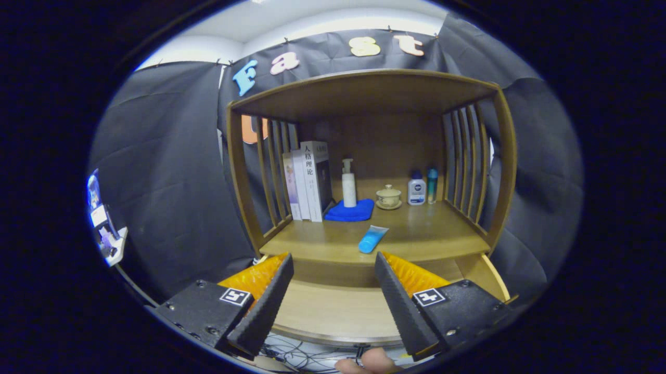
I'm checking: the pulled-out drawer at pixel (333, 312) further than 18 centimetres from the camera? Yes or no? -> Yes.
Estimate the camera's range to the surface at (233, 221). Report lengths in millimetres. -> Approximately 1080 millimetres.
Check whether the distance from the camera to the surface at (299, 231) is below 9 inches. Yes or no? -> No.
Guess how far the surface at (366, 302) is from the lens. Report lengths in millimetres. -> Approximately 278 millimetres.
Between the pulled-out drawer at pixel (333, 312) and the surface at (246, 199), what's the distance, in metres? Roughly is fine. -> Approximately 0.33 metres.
